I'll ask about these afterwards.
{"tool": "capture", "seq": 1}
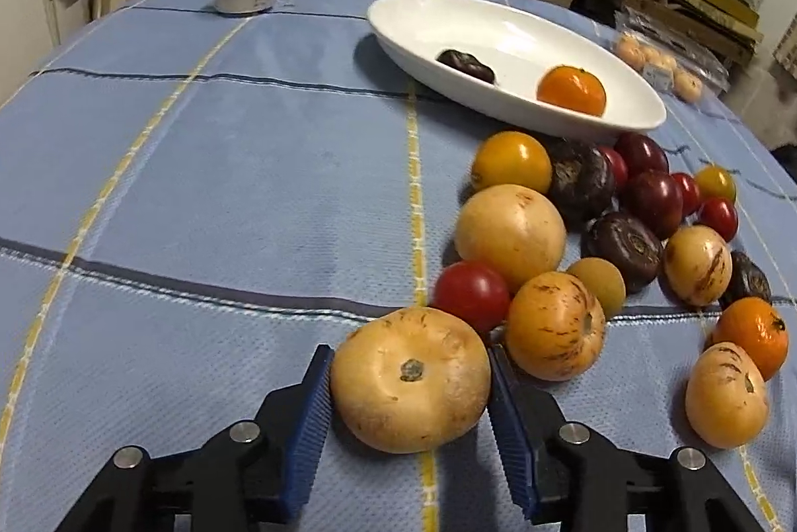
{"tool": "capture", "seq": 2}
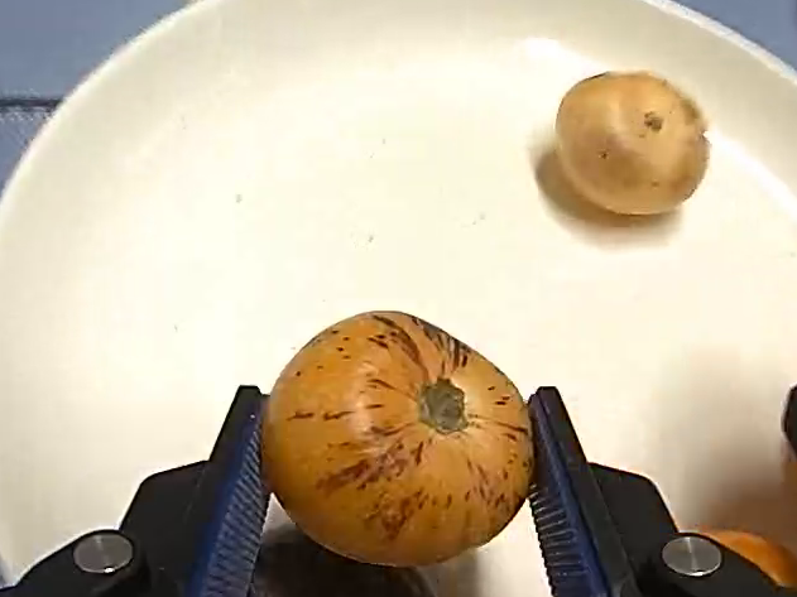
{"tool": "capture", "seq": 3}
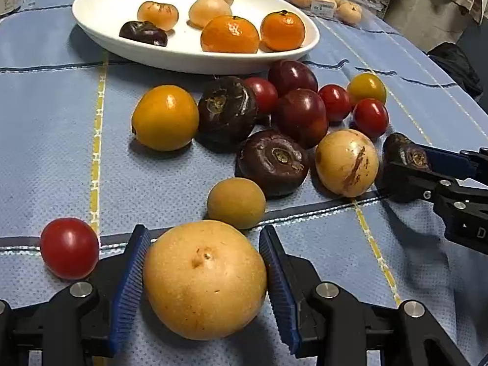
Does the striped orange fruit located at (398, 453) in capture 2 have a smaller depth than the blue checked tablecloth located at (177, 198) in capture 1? Yes
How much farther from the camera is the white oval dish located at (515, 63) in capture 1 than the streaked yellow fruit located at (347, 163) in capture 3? 17 centimetres
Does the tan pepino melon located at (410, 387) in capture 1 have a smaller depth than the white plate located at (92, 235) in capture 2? Yes
